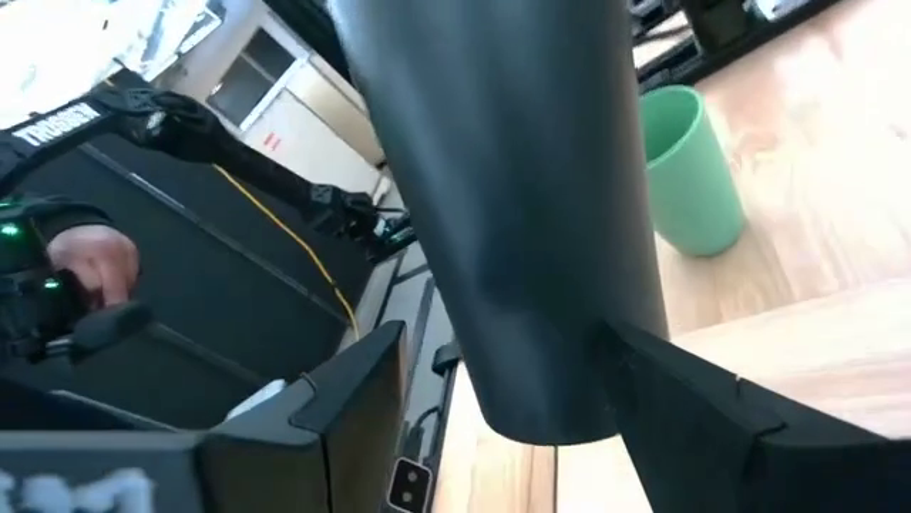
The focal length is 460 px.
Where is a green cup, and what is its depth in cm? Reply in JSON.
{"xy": [693, 201], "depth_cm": 33.0}
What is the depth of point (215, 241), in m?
2.25
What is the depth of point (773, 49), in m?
0.46
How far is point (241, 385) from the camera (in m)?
2.14
